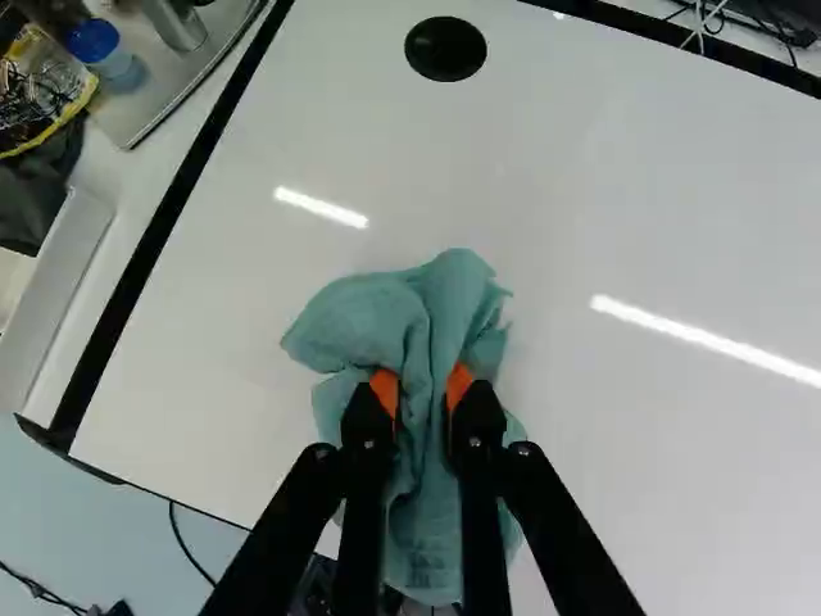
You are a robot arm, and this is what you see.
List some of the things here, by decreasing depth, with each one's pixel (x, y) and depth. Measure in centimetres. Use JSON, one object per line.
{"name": "silver metal tray", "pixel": [126, 118], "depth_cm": 34.8}
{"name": "metal cylinder", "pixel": [177, 22], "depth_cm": 33.0}
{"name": "blue-capped plastic bottle", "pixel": [95, 42], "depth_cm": 32.4}

